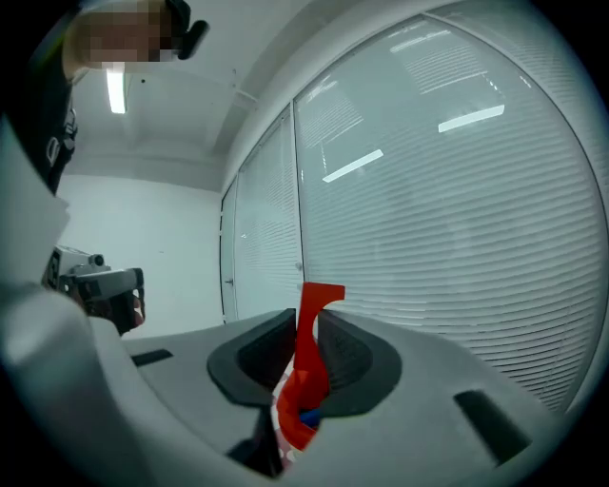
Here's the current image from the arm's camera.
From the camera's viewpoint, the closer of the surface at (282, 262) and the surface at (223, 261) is the surface at (282, 262).
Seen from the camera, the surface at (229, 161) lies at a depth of 83 inches.
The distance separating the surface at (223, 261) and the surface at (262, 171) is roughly 62 inches.
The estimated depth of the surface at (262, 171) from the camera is 42 inches.
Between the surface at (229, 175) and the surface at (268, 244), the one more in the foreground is the surface at (268, 244).
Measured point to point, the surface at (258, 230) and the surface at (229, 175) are 60 inches apart.
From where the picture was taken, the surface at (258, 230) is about 41 inches away.
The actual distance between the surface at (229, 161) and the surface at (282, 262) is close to 90 inches.
